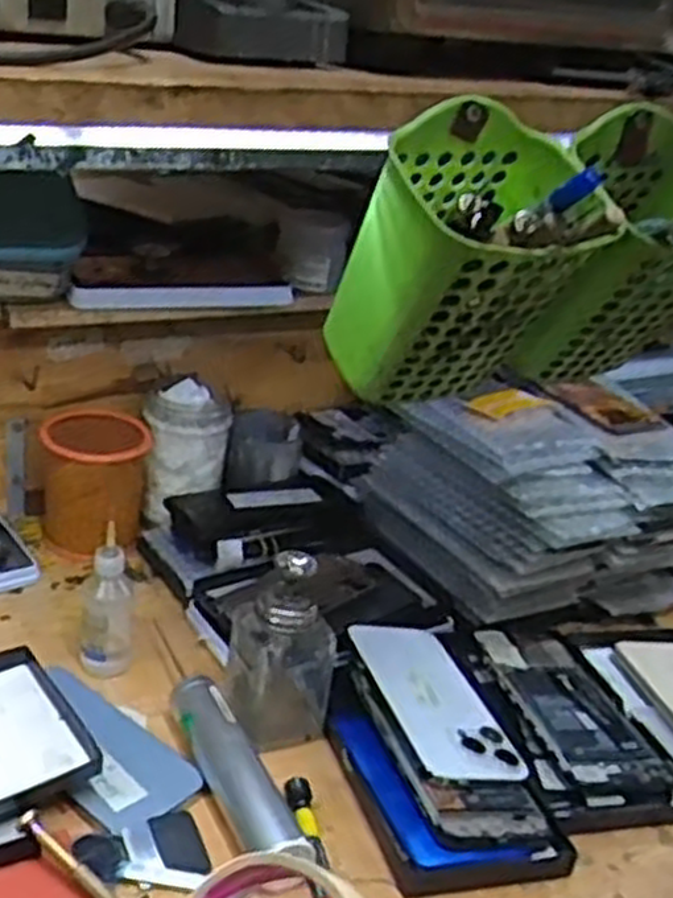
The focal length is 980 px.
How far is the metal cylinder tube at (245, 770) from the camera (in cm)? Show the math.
Endpoints: (181, 680), (278, 851)
Real span ≈ 11.5 cm
Span in the image = sqrt((278 - 181)^2 + (851 - 680)^2) = 197 px
Distance = focal length * real span / span in the image = 980 * 11.5 / 197 = 57.2 cm
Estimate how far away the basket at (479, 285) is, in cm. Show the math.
Endpoints: (558, 142), (341, 379)
Real span ≈ 15.2 cm
Span in the image = sqrt((558 - 341)^2 + (379 - 142)^2) = 321 px
Distance = focal length * real span / span in the image = 980 * 15.2 / 321 = 46.4 cm
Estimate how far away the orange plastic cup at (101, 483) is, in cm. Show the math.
Endpoints: (86, 407), (86, 558)
Real span ≈ 12.1 cm
Span in the image = 558 - 407 = 151 px
Distance = focal length * real span / span in the image = 980 * 12.1 / 151 = 78.5 cm
